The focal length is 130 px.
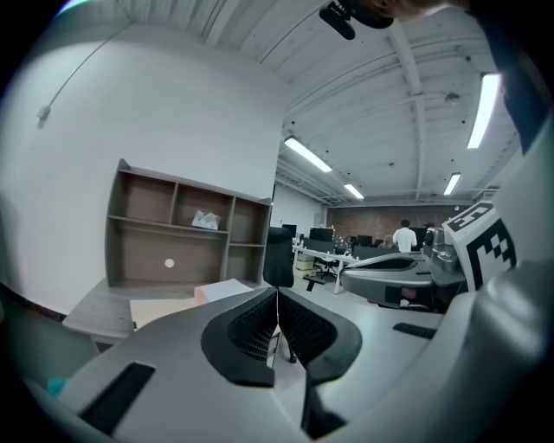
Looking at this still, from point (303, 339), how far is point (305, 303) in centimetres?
2.5

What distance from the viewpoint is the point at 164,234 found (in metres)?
0.588

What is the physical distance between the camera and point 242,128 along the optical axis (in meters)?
0.836

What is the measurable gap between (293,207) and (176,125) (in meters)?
4.039

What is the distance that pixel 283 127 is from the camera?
1.941m

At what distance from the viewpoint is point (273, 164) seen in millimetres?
1028

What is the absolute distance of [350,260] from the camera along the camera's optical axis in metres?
2.172

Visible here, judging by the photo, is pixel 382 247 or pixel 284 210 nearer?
pixel 382 247

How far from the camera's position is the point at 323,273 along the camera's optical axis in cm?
346.3

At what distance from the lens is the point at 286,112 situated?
5.278ft

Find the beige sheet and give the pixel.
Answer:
(160,309)

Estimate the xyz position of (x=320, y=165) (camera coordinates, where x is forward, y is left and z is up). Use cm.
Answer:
(228.3, -84.5, 111.5)

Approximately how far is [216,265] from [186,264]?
0.622 ft

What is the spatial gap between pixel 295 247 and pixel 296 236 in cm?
45.9

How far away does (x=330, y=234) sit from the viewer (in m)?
2.649

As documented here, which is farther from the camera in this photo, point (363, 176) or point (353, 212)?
point (353, 212)

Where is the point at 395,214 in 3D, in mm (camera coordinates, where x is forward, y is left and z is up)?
(3718, -4259, 366)

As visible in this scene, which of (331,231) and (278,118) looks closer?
(278,118)
